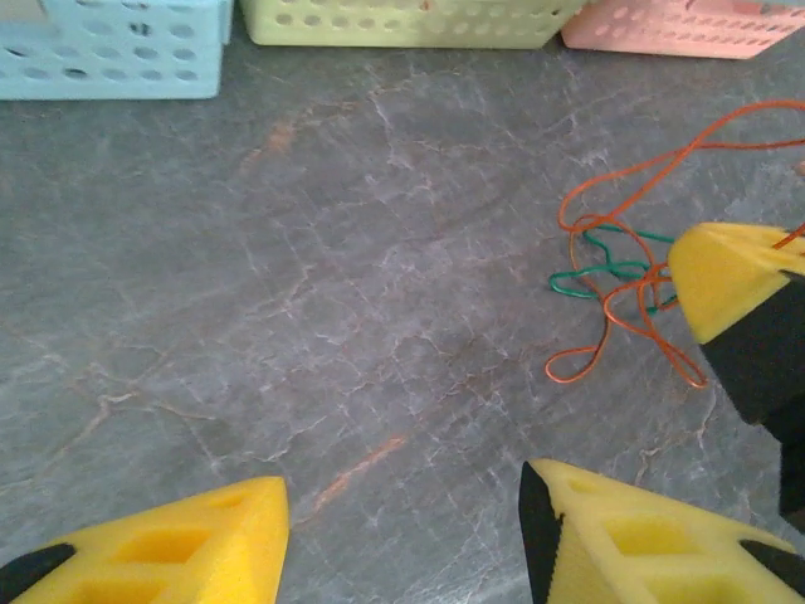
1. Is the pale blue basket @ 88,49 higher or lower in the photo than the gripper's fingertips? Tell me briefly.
In the photo, the pale blue basket @ 88,49 appears higher than the gripper's fingertips.
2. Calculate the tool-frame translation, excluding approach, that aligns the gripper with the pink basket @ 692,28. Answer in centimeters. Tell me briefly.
Shift 19.4 centimeters right and 9.5 centimeters up.
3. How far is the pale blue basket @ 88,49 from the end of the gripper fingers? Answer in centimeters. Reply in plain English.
Distance from the fingertips to the pale blue basket @ 88,49: 20.8 centimeters.
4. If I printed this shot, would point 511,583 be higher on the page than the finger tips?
No.
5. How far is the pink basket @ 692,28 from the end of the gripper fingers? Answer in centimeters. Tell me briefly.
Distance from the fingertips to the pink basket @ 692,28: 38.1 centimeters.
